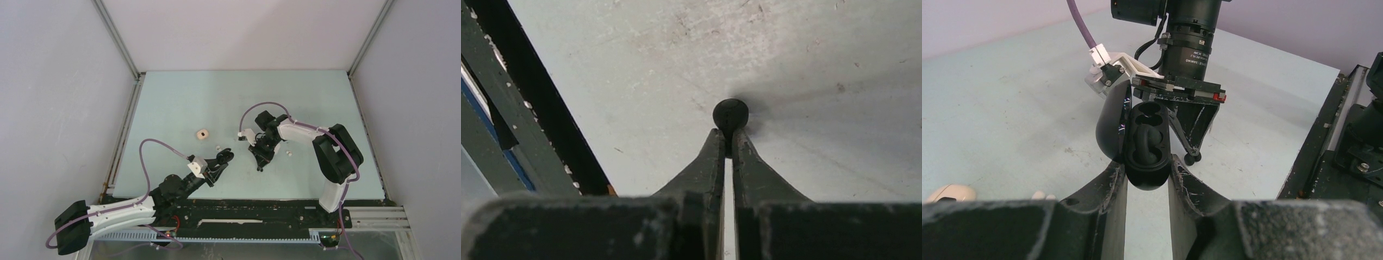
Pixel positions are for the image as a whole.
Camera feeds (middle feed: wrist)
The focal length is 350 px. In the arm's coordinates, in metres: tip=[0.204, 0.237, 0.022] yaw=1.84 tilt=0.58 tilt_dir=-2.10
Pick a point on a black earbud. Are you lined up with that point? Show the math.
Black earbud: pixel (730, 114)
Where the gripper would land: (744, 116)
Offset right in the image ≈ -0.003 m
Offset up in the image ≈ 0.006 m
Image right, in the arm's axes = (cos(yaw), sin(yaw)) = (cos(1.84), sin(1.84)) = (-0.266, 0.964)
Image up, in the arm's axes = (-sin(yaw), cos(yaw)) = (-0.964, -0.266)
Move = offset right * image right + offset up * image up = -0.003 * (-0.266, 0.964) + 0.006 * (-0.964, -0.266) = (-0.005, -0.004) m
New position = tip + move = (0.204, 0.237) + (-0.005, -0.004) = (0.199, 0.233) m
Length of the move = sqrt((-0.005)^2 + (-0.004)^2) = 0.006 m
Lined up (within 0.02 m)? 0.006 < 0.02, so yes
